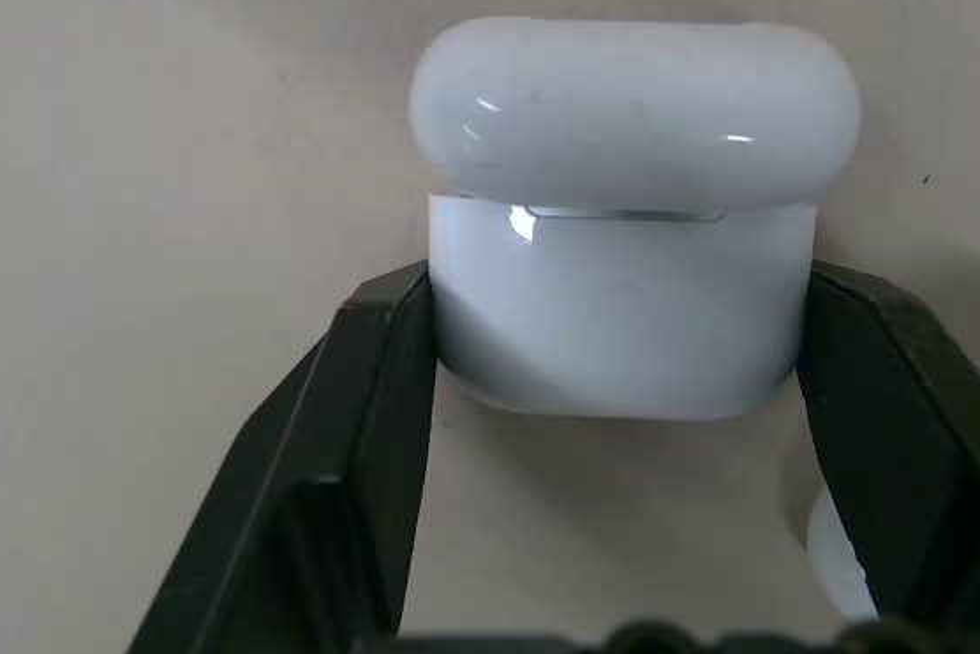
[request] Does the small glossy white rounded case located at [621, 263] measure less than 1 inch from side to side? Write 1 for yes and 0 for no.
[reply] 0
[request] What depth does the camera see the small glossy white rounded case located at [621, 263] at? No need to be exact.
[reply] about 8 centimeters
